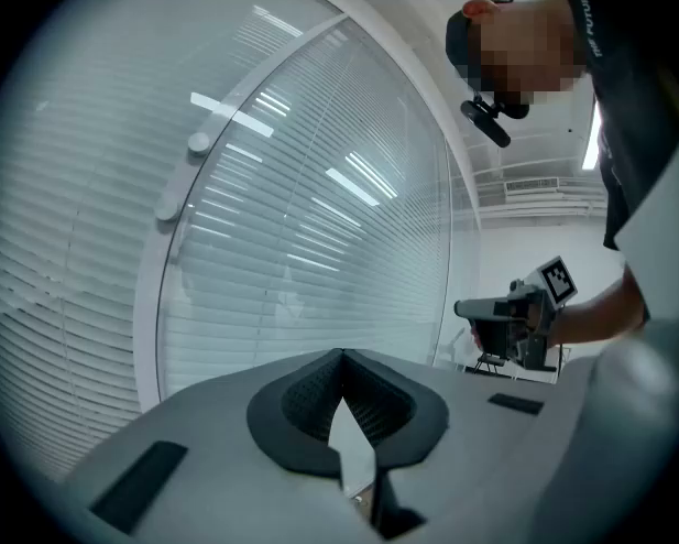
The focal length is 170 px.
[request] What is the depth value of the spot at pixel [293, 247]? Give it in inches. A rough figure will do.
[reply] Estimated at 11 in.
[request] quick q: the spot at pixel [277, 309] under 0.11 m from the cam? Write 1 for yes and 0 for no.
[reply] 0
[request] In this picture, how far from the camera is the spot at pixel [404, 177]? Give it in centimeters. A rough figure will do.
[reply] Maybe 54 cm.
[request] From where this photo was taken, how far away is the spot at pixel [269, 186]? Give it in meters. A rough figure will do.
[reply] I'd say 0.25 m.
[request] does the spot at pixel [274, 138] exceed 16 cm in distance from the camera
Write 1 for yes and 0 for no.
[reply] 1
